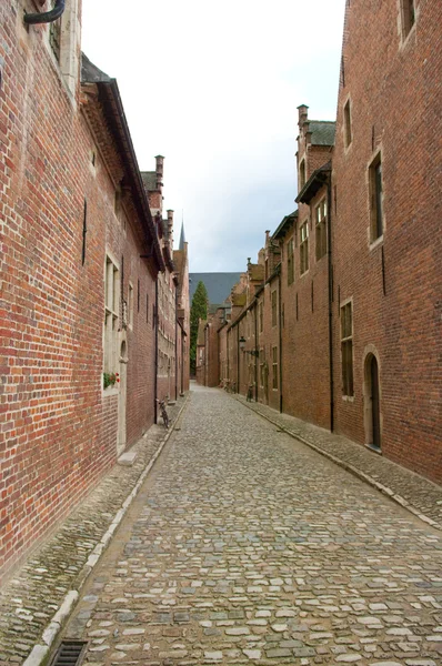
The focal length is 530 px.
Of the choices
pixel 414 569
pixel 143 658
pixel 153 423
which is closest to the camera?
pixel 143 658

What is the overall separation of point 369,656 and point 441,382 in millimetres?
5178

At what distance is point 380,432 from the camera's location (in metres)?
10.5

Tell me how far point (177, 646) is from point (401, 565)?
7.60ft

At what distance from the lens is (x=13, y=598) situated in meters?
3.62

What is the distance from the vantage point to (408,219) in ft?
29.3

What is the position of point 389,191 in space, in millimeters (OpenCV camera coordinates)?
(3119, -2625, 9859)

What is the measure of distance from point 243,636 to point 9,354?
2.52m

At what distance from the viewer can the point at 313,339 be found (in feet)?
54.9

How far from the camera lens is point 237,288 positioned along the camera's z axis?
54.6 meters

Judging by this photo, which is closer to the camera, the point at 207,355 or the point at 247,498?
the point at 247,498

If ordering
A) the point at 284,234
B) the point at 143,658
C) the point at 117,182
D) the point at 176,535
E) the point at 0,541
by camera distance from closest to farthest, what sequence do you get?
1. the point at 143,658
2. the point at 0,541
3. the point at 176,535
4. the point at 117,182
5. the point at 284,234

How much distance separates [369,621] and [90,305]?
16.7 feet

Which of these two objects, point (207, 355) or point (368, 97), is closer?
point (368, 97)

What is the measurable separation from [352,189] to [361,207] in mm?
907

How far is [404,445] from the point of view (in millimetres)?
9062

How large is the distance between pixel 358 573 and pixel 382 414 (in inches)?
244

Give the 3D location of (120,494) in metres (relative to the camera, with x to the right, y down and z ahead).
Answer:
(-1.34, 2.16, 7.11)

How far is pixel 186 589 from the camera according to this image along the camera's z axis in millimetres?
4164

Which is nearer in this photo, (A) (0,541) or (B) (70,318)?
(A) (0,541)

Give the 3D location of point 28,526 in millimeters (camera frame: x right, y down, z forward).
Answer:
(-1578, 1587, 4355)

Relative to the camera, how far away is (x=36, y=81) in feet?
14.7

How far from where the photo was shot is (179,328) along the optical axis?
3725 centimetres
